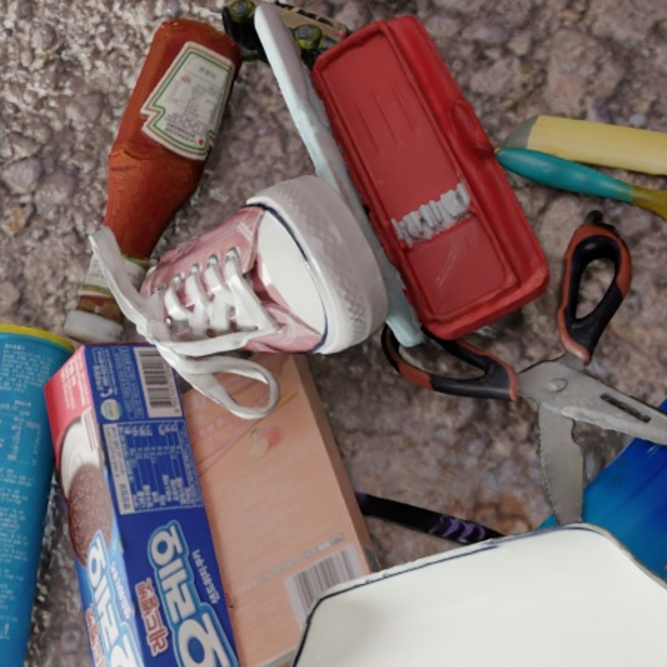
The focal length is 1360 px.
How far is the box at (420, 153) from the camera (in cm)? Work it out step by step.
Edges: (270, 6), (448, 340)
True span across the view ≈ 20.5 cm
Span in pixels = sqrt((448 - 270)^2 + (340 - 6)^2) = 378 px
Distance = focal length * true span / span in pixels = 1360 * 20.5 / 378 = 73.8 cm
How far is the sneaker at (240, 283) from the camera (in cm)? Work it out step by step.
Edges: (138, 334), (358, 223)
True span across the view ≈ 12.5 cm
Span in pixels = sqrt((358 - 138)^2 + (334 - 223)^2) = 246 px
Distance = focal length * true span / span in pixels = 1360 * 12.5 / 246 = 69.1 cm
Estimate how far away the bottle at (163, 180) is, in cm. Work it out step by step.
Edges: (208, 24), (80, 343)
True span across the view ≈ 21.0 cm
Span in pixels = sqrt((208 - 80)^2 + (343 - 24)^2) = 344 px
Distance = focal length * true span / span in pixels = 1360 * 21.0 / 344 = 83.0 cm
